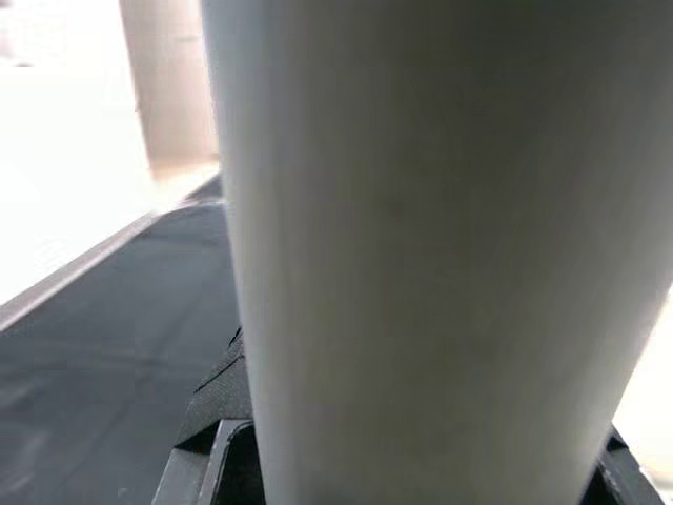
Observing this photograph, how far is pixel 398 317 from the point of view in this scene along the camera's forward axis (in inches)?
1.87

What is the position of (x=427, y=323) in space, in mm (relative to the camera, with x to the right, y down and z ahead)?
(10, 9, 47)

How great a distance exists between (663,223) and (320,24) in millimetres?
41

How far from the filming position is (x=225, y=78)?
0.046 meters

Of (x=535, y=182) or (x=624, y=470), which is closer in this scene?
(x=535, y=182)

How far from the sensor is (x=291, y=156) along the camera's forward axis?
4.4 cm

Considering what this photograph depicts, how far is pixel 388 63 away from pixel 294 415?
0.046 meters

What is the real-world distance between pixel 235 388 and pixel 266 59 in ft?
0.169

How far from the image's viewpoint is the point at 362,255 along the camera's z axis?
0.046 meters

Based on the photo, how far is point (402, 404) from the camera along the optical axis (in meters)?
0.053

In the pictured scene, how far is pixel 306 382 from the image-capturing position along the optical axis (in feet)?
0.182

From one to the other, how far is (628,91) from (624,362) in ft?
0.113

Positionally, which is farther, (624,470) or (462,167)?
(624,470)

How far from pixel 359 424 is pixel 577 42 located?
4.8 centimetres

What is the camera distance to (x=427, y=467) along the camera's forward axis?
0.186 feet

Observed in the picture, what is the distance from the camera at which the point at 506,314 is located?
0.046m

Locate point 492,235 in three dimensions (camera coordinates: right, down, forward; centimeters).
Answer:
(1.6, -0.1, 4.3)

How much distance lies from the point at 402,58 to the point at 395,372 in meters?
0.035

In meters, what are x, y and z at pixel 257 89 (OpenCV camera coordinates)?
(-0.008, -0.016, 0.044)

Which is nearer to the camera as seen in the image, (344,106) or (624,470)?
(344,106)

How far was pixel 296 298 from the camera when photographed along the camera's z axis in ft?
0.167
